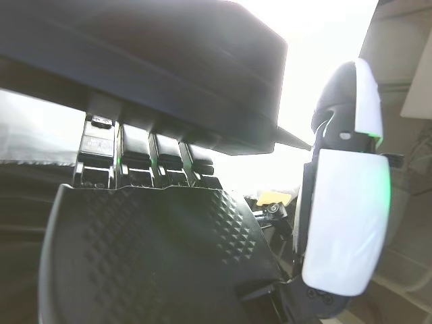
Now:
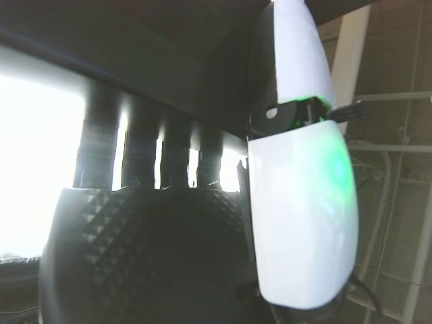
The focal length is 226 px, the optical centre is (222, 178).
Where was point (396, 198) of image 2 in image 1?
out of view
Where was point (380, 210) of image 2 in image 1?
out of view
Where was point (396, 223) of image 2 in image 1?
out of view
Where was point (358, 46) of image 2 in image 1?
out of view
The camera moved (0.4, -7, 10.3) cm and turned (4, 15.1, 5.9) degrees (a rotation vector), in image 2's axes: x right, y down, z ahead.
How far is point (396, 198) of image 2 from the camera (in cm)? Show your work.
In image 1: out of view, so can't triangulate
Estimated depth ≈ 183.6 cm
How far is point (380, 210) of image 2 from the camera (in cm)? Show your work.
In image 1: out of view, so can't triangulate
Estimated depth ≈ 185.5 cm
